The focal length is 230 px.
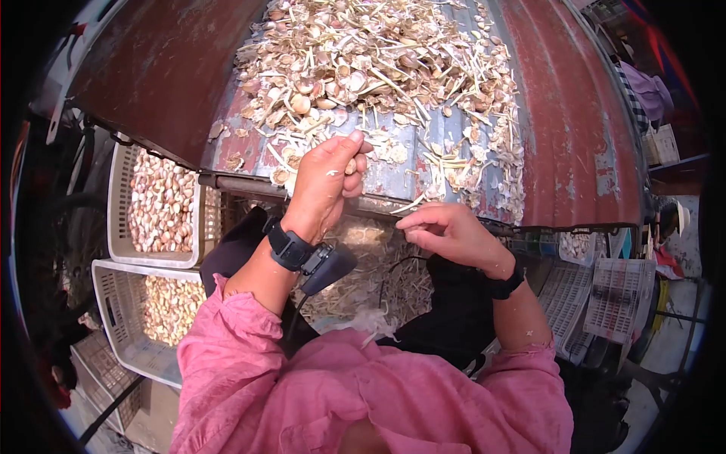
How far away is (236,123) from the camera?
0.30m

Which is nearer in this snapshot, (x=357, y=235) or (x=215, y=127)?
(x=215, y=127)

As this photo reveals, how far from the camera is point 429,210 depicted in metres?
0.27

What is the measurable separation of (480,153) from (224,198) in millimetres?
639

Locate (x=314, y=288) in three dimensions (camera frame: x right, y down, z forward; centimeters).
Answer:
(-5.6, 7.1, 25.9)

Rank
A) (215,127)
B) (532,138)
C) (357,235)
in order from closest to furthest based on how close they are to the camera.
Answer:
(215,127)
(532,138)
(357,235)

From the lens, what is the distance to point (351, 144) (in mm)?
226

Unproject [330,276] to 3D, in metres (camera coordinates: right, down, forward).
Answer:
(-0.036, 0.055, 0.251)

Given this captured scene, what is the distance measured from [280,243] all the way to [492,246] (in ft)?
0.75

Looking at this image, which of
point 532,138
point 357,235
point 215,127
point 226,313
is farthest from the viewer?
point 357,235

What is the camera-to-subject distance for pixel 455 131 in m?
0.37

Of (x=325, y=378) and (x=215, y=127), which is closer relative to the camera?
(x=325, y=378)

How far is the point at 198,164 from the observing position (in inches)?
11.00

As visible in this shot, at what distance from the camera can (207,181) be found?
307 millimetres

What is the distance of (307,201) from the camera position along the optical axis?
0.22 metres

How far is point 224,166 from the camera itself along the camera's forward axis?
0.967 feet

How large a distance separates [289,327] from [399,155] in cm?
29.7

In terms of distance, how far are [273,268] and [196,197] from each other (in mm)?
333

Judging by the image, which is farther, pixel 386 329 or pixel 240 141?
pixel 386 329

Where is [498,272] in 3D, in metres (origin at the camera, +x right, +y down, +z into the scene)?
(0.156, 0.052, 0.233)

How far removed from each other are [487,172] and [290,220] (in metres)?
0.35

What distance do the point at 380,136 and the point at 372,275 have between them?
38.0cm

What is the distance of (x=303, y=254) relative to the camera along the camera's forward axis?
224 millimetres
